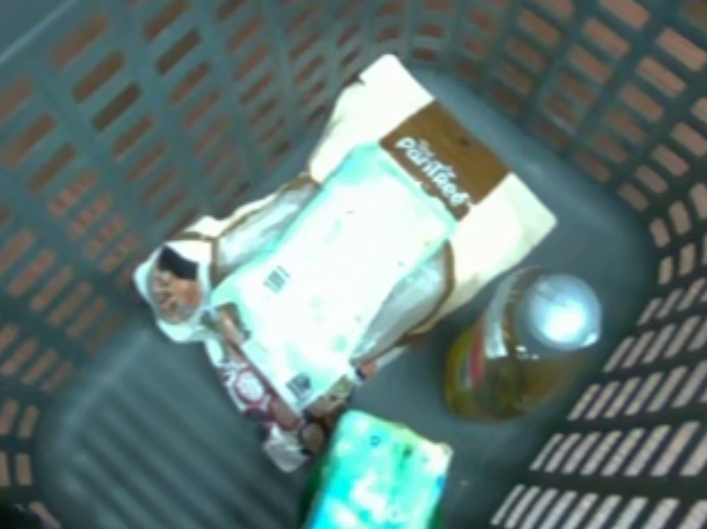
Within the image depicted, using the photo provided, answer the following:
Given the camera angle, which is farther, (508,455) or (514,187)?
(514,187)

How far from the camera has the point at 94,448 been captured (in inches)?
16.58

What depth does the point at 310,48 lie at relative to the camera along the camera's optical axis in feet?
1.315

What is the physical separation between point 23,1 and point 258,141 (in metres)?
0.195

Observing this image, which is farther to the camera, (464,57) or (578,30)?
(464,57)

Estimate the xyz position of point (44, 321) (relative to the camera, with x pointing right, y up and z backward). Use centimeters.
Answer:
(-15.1, -2.8, -36.4)

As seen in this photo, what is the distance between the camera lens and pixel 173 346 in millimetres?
440

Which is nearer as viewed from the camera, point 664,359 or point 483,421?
point 664,359

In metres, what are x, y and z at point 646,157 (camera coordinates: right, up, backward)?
(0.169, 0.061, -0.420)

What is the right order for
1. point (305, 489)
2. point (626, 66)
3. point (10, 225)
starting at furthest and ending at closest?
point (626, 66) > point (305, 489) > point (10, 225)

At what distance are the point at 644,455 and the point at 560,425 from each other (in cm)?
12.4

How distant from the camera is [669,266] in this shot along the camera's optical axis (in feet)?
1.419

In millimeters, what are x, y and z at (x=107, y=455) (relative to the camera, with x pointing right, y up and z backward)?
(-139, -108, -420)

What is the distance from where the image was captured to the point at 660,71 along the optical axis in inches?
14.60

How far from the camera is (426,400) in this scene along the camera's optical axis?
0.435 meters

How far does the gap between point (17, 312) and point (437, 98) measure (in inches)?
11.29

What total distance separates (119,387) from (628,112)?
0.329 metres

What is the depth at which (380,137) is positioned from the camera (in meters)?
0.448

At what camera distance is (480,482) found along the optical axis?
420mm

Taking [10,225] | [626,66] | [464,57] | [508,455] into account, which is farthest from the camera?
[464,57]

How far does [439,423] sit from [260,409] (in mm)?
105

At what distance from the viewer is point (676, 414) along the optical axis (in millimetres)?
297

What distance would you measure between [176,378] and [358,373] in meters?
0.108
